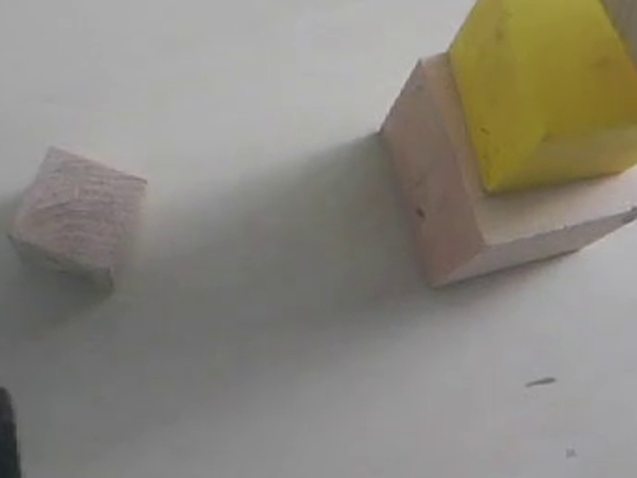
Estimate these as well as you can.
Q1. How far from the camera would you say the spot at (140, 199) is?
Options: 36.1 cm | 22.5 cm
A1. 36.1 cm

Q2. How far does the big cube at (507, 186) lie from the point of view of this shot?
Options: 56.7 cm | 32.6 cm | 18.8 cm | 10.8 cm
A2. 32.6 cm

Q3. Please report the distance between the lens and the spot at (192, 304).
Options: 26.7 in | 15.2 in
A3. 15.2 in

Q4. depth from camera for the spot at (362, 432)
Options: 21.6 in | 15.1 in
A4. 15.1 in

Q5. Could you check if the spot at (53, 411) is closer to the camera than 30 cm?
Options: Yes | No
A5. No

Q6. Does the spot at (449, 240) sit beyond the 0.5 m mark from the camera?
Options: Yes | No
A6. No

